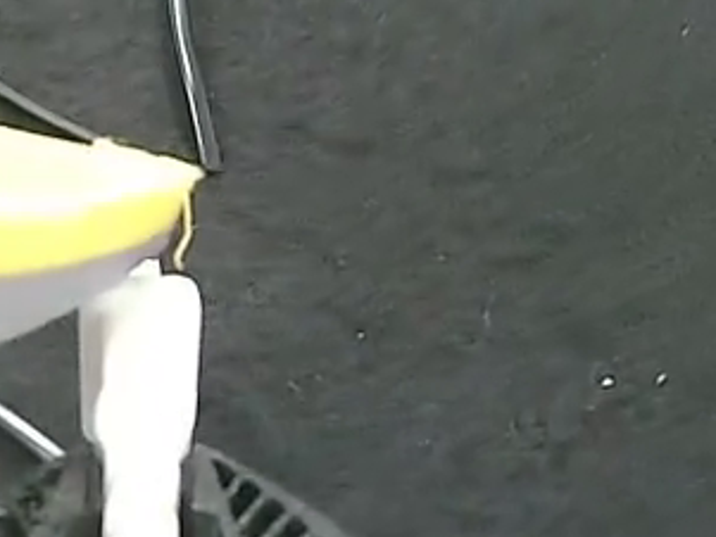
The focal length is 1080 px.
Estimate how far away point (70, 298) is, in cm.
10.4
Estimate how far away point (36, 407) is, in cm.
21.6
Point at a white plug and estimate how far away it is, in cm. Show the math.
Pixel: (143, 329)
Opposite edges: (84, 431), (191, 431)
Size in the image = 191 - 84 = 107 px
Real size ≈ 1.3 cm
Distance = focal length * real size / size in the image = 1080 * 1.3 / 107 = 13.1 cm
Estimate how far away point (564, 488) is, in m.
0.217
